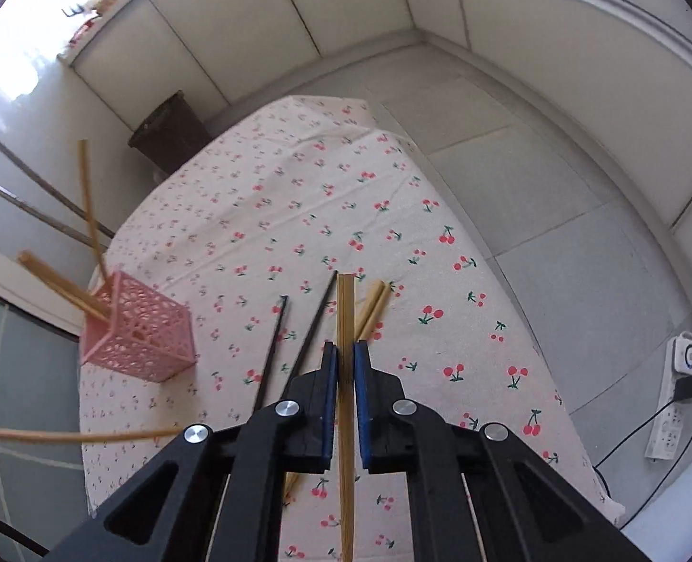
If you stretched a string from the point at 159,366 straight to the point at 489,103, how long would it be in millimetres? ~893 mm
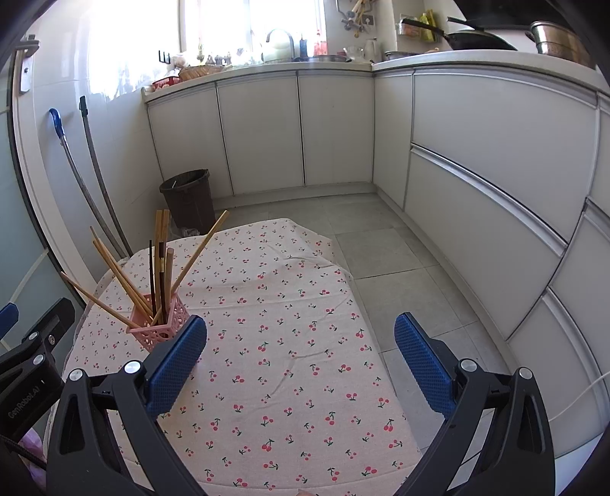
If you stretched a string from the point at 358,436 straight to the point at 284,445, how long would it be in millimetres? ~91 mm
